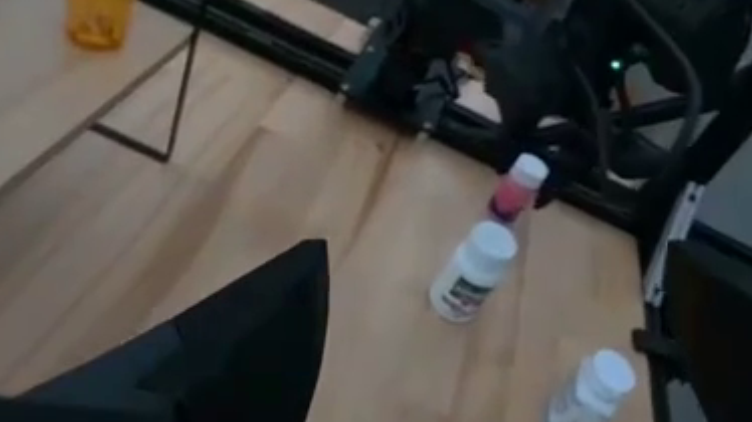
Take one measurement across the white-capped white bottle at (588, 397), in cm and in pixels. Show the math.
Physical size ≈ 4.2 cm
Endpoints: (570, 382), (611, 417)
Apparent size = √((611 - 570)² + (417 - 382)²) = 54 px
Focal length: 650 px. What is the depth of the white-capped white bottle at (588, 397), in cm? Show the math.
Distance = focal length × physical size / apparent size = 650 × 4.2 / 54 = 50.6 cm
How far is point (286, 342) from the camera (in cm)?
8.4
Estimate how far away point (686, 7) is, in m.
0.413
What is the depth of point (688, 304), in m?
0.098
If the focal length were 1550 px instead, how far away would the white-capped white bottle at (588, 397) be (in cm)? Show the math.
Distance = focal length × physical size / apparent size = 1550 × 4.2 / 54 = 120.6 cm
